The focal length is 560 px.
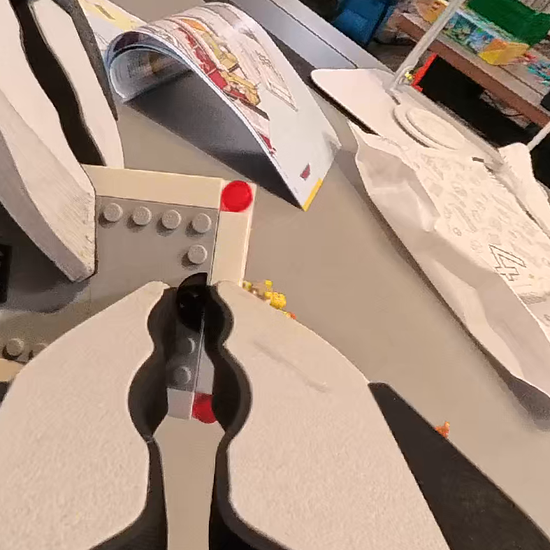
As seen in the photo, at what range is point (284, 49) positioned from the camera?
591 millimetres

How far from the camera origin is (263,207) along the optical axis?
35.7cm

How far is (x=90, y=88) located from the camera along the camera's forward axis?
0.571 ft

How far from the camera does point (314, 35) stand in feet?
2.20

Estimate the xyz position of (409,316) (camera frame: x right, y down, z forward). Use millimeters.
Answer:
(74, 26, 341)

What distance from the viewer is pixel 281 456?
80 mm

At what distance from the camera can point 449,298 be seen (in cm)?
36.6

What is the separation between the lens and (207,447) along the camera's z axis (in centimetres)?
21.1

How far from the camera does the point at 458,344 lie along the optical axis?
34.5 cm

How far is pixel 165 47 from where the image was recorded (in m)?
0.34

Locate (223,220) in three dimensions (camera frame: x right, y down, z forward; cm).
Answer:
(-1.5, -1.3, 14.6)
